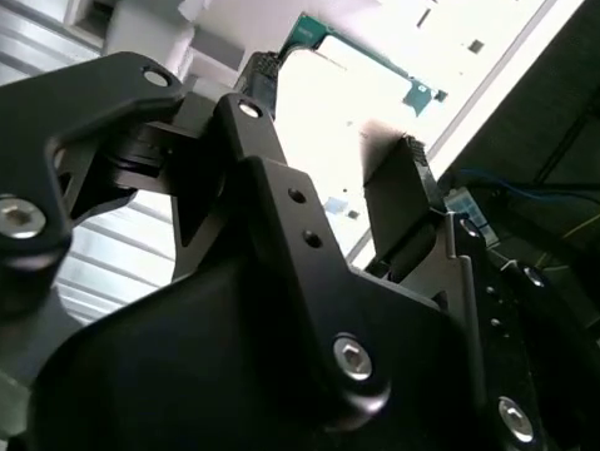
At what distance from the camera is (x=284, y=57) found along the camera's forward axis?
0.14m

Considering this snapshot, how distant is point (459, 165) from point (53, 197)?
133.4 cm

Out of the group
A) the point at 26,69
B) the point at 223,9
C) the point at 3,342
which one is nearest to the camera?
the point at 3,342

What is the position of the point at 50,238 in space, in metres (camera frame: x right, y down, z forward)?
(-0.032, 0.002, 0.064)

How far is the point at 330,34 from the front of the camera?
0.452ft

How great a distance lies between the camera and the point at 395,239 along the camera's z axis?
0.14 m

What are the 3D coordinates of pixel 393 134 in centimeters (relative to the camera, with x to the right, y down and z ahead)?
(2.9, -2.8, 15.5)

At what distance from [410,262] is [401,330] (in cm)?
4.7

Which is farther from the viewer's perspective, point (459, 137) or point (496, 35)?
point (459, 137)

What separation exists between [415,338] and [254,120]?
57 mm

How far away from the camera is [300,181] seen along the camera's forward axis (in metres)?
0.10

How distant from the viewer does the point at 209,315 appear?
2.86 inches

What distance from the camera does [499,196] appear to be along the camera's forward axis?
1363mm

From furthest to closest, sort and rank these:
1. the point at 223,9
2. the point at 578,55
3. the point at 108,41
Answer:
the point at 578,55
the point at 223,9
the point at 108,41

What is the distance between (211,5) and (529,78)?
1062 mm

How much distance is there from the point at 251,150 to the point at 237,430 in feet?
0.18

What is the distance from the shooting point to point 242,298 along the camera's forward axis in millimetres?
78

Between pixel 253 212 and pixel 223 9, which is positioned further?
pixel 223 9

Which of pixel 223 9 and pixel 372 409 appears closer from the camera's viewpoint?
pixel 372 409

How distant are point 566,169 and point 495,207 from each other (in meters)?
0.20

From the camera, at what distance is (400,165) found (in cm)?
15.3

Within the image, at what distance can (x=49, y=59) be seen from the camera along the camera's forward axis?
33.9 cm

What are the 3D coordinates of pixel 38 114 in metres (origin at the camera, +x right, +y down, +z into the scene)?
(-0.043, -0.018, 0.081)
